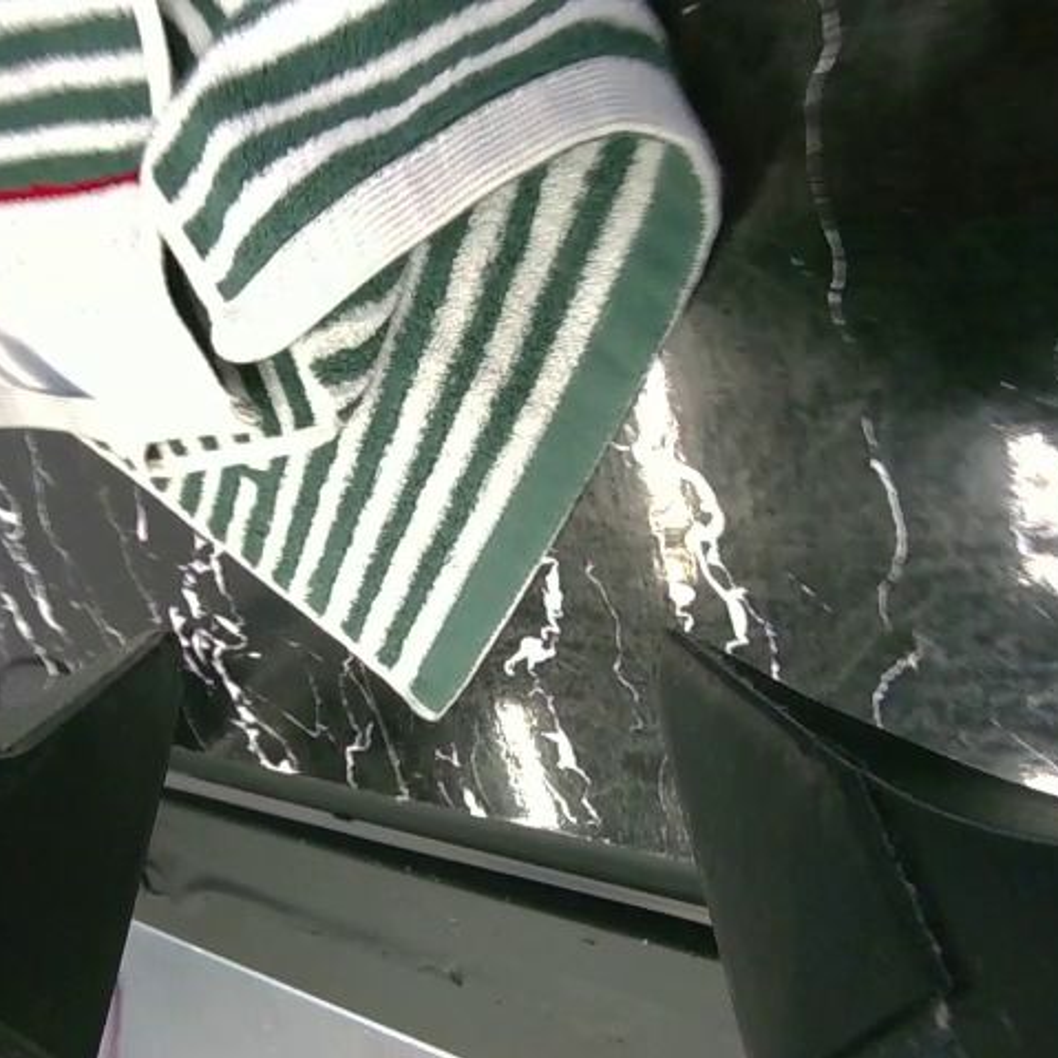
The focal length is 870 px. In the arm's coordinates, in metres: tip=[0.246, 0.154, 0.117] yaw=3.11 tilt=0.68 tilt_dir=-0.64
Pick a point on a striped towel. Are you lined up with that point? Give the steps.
Striped towel: pixel (434, 210)
Where the gripper would land if it went straight down: (641, 453)
Gap right in the picture ≈ -0.027 m
Gap up in the picture ≈ 0.064 m
Picture right, in the arm's axes = (cos(yaw), sin(yaw)) = (cos(3.11), sin(3.11)) = (-1.000, 0.032)
Picture up, in the arm's axes = (-sin(yaw), cos(yaw)) = (-0.032, -1.000)
Move = gap right * picture right + gap up * picture up = -0.027 * (-1.000, 0.032) + 0.064 * (-0.032, -1.000) = (0.025, -0.065) m
Target = tip + move = (0.246, 0.154) + (0.025, -0.065) = (0.271, 0.089) m
Length of the move = sqrt(0.025^2 + (-0.065)^2) = 0.070 m
Lined up (within 0.02 m)? 0.070 >= 0.02, so no
